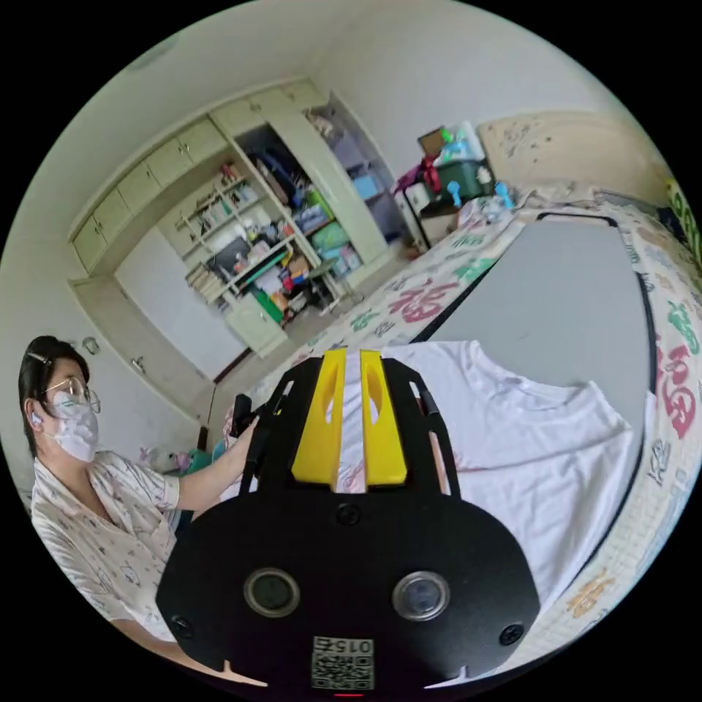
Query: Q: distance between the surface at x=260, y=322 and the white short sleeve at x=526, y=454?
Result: Around 307.2 cm
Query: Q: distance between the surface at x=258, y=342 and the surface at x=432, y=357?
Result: Around 284.5 cm
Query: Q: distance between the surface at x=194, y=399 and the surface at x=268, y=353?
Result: Around 141.9 cm
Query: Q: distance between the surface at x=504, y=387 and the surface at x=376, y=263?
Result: Around 311.2 cm
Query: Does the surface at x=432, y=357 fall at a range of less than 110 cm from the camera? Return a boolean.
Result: True
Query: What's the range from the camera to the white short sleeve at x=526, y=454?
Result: Around 26.3 cm
